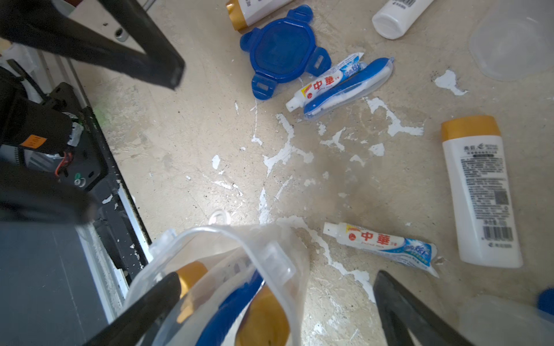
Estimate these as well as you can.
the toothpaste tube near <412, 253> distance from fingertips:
145 millimetres
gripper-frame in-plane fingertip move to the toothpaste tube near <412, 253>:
121 millimetres to the right, 50 millimetres down
